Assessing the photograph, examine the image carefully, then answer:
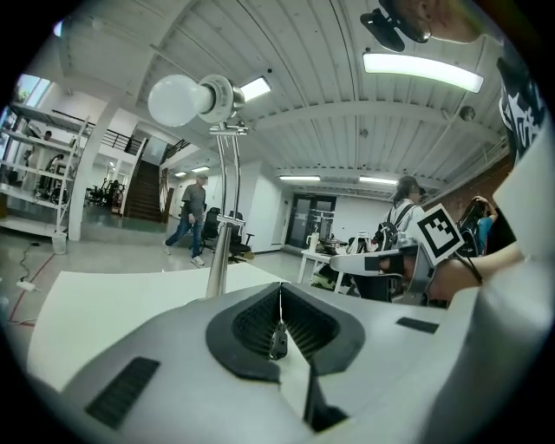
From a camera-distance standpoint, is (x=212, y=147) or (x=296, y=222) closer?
(x=212, y=147)

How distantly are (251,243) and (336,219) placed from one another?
2909 mm

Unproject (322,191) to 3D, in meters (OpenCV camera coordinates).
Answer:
(1.597, -1.044, 4.503)

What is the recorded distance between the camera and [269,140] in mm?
2662

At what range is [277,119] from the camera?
6.123 ft

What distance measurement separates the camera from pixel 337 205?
4.272 meters

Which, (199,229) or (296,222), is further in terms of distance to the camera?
(296,222)

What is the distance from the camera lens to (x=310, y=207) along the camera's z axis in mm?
4759

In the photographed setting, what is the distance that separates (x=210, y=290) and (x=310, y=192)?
15.868 ft

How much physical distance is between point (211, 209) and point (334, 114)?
3.369 metres

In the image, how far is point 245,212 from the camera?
3458mm

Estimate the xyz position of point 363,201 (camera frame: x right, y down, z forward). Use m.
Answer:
(2.882, -0.625, 3.905)

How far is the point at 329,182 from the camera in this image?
154.98 inches

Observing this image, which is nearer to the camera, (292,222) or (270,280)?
(270,280)

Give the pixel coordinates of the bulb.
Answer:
(179,98)

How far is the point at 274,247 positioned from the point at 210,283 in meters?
4.505

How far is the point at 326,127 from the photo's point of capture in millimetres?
1965

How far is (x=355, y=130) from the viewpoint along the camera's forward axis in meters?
1.809
